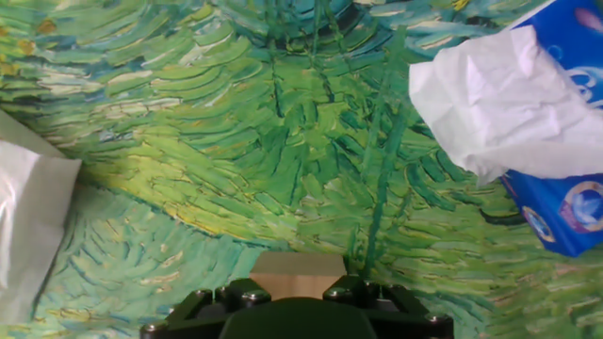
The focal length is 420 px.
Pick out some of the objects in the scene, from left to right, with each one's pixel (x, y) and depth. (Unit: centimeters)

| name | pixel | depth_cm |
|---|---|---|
| white paper bag | [37, 182] | 26.3 |
| white tissue | [497, 104] | 24.2 |
| blue tissue pack | [566, 214] | 24.6 |

